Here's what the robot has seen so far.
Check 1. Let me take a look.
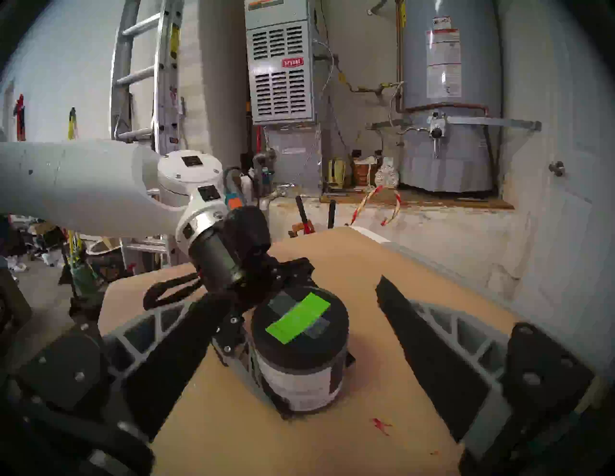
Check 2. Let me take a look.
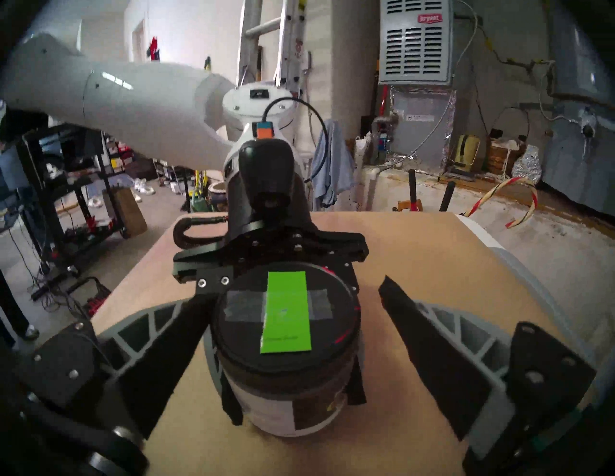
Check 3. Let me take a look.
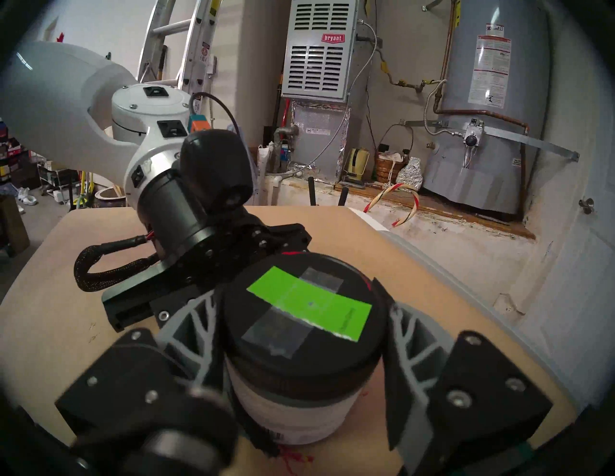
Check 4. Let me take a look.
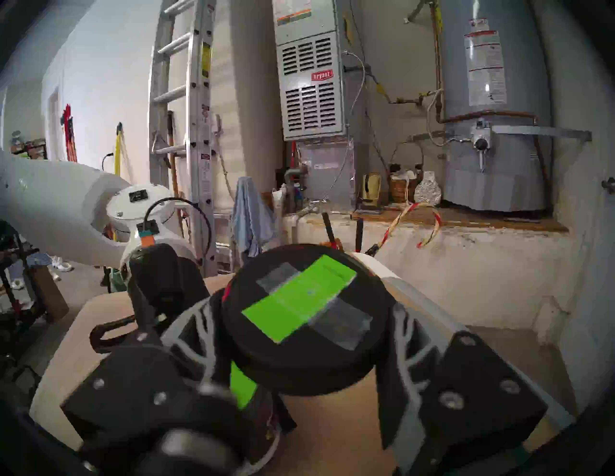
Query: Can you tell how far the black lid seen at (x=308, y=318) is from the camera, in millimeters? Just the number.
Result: 86
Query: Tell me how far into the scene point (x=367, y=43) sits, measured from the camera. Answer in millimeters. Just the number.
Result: 1545
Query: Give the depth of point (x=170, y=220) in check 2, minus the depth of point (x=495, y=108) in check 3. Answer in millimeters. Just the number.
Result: 1261
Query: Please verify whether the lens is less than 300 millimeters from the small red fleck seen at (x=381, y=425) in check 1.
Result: Yes.
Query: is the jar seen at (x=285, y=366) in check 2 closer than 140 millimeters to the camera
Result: Yes.
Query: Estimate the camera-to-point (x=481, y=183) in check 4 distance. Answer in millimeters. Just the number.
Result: 1051
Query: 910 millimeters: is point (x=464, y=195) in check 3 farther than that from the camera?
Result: Yes.
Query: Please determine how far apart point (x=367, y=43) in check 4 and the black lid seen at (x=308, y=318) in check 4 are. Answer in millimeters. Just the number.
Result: 2095
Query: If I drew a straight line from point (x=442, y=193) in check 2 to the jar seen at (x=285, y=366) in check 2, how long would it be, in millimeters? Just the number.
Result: 1219
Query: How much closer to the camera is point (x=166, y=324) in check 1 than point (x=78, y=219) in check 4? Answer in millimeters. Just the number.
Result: 126
